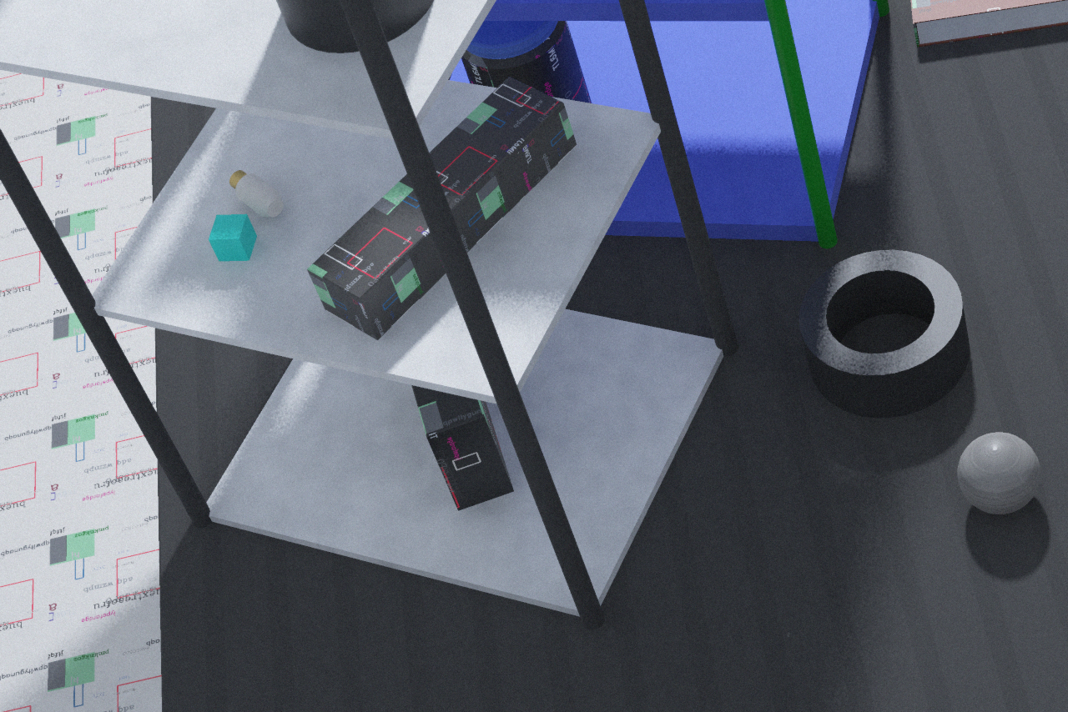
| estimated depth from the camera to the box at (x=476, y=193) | 5ft. |
